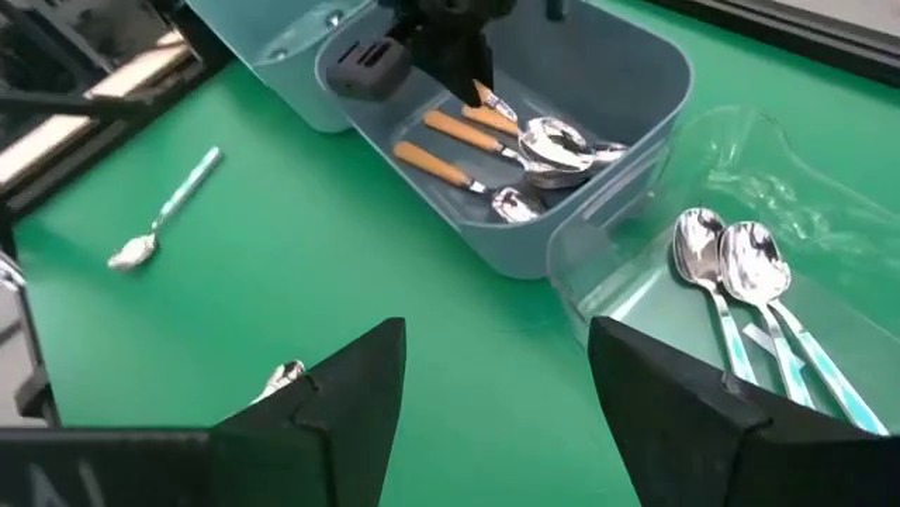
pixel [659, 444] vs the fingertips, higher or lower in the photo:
Lower.
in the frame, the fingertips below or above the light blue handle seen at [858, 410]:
Above.
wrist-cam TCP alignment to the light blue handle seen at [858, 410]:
Right 22.7 centimeters, then down 12.1 centimeters.
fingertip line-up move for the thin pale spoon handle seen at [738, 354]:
Right 17.8 centimeters, then down 10.9 centimeters.
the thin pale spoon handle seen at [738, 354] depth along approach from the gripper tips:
15.9 centimeters.
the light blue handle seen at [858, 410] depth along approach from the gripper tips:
12.0 centimeters.
